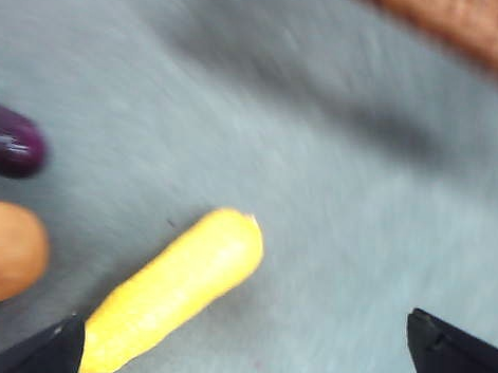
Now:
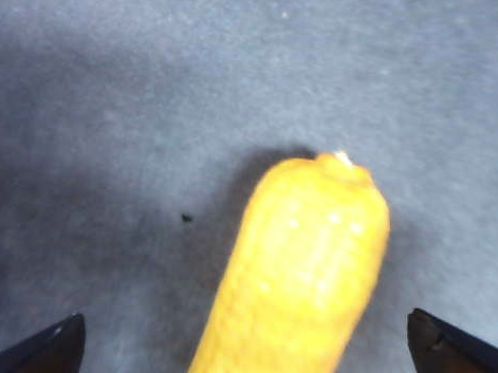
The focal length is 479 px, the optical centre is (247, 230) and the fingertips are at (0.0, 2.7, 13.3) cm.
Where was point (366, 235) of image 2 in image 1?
[255, 243]
